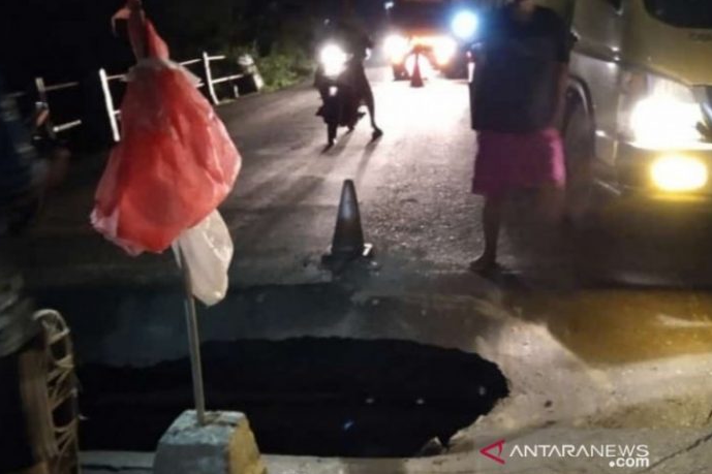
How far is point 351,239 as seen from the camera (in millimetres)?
7137

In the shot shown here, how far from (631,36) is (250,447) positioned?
3929mm

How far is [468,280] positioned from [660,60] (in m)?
1.82

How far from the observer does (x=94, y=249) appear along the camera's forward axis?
317 inches

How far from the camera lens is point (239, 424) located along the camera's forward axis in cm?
391

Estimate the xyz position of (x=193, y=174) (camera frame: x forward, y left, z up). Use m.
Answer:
(3.68, 0.58, 0.22)

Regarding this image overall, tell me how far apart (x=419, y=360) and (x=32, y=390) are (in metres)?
2.83

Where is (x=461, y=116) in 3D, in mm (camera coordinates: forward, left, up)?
(15539, -1582, 1815)

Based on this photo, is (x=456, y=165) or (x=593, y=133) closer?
(x=593, y=133)

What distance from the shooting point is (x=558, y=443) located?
4523 millimetres

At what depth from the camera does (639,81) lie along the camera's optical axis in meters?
6.38

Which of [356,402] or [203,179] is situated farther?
[356,402]

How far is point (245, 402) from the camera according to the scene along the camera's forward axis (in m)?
5.64

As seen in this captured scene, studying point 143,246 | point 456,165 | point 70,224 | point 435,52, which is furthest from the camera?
point 435,52

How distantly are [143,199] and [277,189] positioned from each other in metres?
6.44

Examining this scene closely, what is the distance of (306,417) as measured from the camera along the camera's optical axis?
541cm

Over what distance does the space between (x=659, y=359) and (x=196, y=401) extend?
2.73 meters

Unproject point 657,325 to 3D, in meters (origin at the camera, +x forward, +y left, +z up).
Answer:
(5.93, -1.73, -0.51)

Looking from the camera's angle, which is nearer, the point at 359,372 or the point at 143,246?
the point at 143,246

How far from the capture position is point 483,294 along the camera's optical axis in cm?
646

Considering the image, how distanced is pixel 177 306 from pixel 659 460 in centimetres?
340

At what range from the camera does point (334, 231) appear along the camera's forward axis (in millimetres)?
7688

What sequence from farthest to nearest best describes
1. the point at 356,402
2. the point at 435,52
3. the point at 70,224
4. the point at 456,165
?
the point at 435,52, the point at 456,165, the point at 70,224, the point at 356,402
